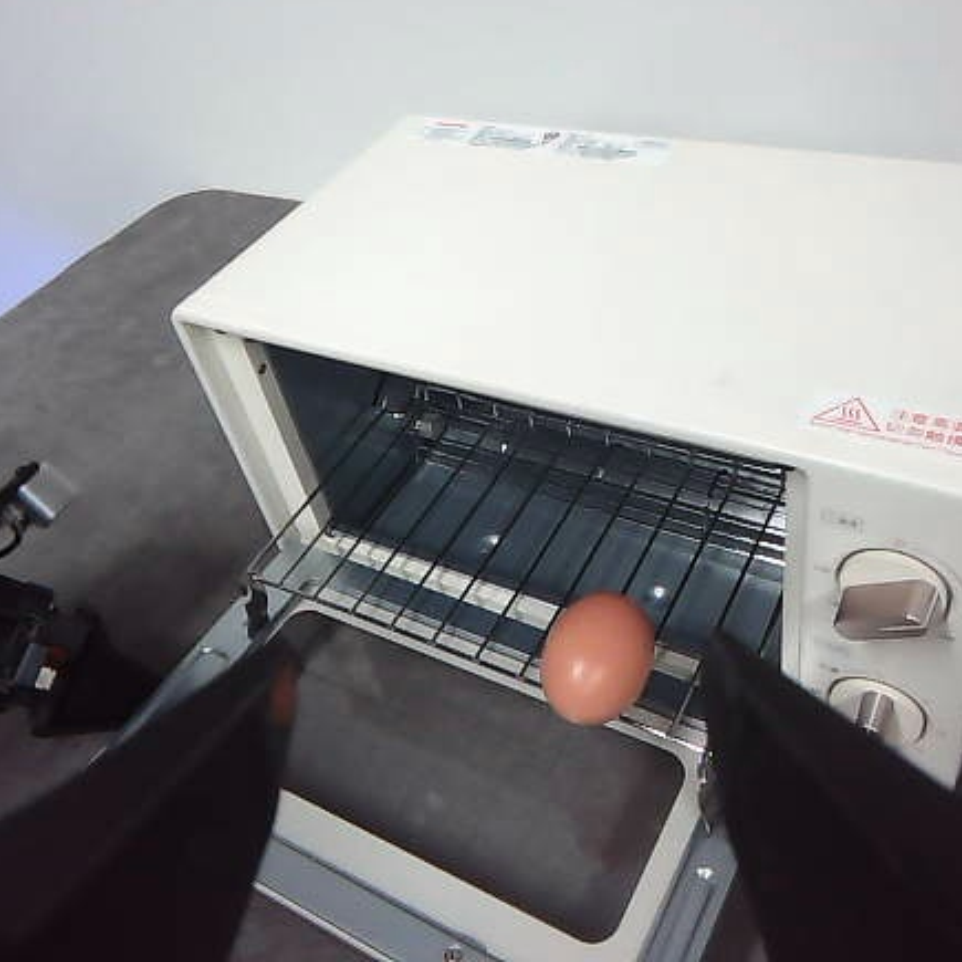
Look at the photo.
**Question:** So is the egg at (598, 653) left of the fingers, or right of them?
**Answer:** Right.

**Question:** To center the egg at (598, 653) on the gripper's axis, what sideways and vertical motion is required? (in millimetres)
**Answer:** 42 mm to the right, 165 mm down.

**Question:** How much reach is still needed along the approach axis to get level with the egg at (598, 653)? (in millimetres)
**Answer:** 247 mm.

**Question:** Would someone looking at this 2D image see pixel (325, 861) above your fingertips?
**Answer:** No.

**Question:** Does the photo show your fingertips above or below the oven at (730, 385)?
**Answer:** Below.

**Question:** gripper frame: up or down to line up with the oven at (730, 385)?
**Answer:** Down.

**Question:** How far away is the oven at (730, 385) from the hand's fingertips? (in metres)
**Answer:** 0.258 m.

